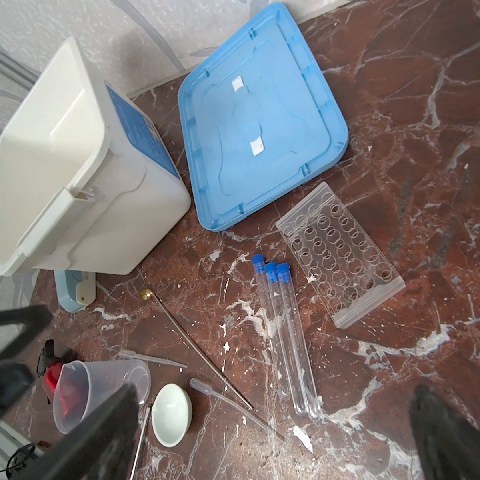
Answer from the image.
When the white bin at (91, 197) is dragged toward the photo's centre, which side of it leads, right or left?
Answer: Right.
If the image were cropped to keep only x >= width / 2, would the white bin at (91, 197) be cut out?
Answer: Yes.
